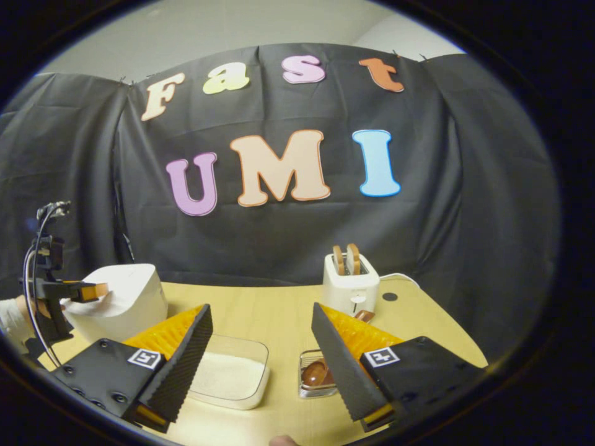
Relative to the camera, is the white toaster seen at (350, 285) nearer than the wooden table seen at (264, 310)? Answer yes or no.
Yes.
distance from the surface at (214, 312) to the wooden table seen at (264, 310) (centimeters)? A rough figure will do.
Approximately 16 cm.
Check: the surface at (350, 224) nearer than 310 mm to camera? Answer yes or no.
No.
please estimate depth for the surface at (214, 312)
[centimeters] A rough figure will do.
I'd say 52 cm.
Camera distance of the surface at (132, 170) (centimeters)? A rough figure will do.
70 cm or so.
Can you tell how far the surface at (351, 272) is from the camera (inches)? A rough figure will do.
Around 20 in.
